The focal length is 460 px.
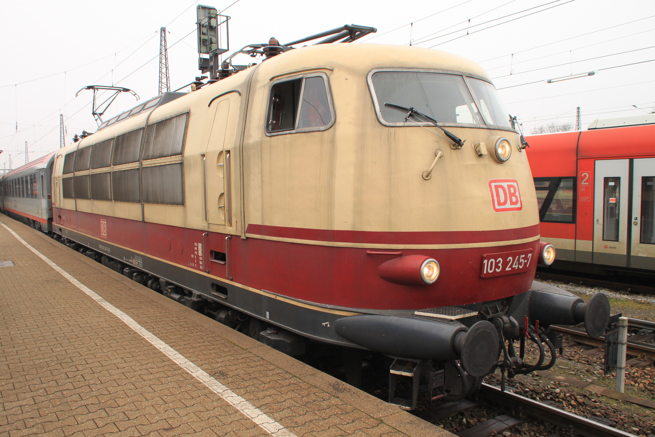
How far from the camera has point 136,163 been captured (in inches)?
305

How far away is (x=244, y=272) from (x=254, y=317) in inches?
19.7

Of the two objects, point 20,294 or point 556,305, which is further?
point 20,294

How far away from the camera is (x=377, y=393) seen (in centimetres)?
484

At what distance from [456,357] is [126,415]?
252 centimetres

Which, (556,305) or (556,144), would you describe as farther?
(556,144)

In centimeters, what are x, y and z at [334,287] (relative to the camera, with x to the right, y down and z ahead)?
(6, 62, 407)

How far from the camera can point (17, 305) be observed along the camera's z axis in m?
6.96

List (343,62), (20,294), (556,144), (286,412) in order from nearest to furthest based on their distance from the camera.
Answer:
(286,412)
(343,62)
(20,294)
(556,144)

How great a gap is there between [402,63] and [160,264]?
16.2ft

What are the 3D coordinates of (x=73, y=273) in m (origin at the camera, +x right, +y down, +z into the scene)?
(-5.25, 1.13, 9.50)

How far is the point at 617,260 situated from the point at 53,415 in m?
10.4

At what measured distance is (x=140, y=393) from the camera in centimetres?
379

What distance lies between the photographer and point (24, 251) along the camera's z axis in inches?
530

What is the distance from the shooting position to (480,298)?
13.6ft

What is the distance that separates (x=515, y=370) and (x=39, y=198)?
813 inches

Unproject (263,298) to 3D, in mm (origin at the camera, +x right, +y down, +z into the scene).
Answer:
(-663, 830, 4746)

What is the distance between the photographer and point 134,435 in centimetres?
317

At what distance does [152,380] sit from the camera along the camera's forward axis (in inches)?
159

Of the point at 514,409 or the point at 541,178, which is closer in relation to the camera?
the point at 514,409

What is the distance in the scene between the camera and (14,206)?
28.6 m

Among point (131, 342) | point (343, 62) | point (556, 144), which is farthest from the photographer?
point (556, 144)

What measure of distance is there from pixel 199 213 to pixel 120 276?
13.1ft
